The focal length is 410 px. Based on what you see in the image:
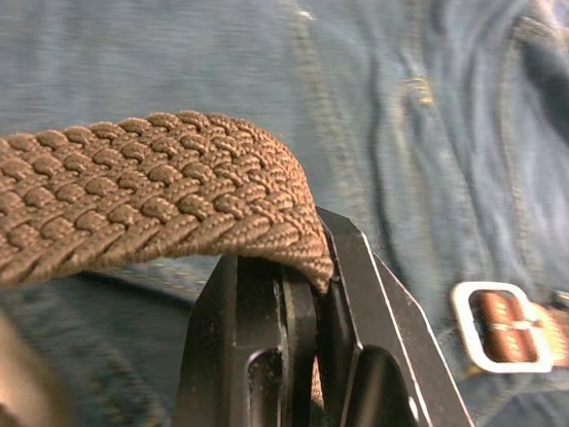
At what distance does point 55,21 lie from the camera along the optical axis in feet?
0.51

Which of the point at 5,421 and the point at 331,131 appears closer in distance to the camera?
the point at 5,421

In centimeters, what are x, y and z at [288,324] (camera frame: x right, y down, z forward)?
(0.1, 1.7, 6.2)

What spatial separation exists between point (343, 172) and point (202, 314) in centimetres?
14.9

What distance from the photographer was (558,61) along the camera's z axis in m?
0.32

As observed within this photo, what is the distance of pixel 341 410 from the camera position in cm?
6.4

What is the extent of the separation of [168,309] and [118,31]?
11.6 centimetres

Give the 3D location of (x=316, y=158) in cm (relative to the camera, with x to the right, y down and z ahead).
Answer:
(1.5, -2.7, 19.7)

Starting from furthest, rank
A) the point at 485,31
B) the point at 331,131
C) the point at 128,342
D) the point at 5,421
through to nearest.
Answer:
the point at 485,31, the point at 331,131, the point at 128,342, the point at 5,421

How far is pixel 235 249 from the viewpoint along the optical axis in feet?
0.20

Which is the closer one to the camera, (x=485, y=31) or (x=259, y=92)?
(x=259, y=92)

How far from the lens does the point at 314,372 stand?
0.07 meters

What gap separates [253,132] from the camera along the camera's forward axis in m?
0.07

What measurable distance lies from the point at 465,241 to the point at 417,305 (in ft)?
0.60

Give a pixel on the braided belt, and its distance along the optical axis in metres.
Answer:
[134, 196], 0.059 metres

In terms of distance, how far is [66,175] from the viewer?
0.06 meters

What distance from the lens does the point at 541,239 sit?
0.28 m

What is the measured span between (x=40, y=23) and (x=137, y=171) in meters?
0.14
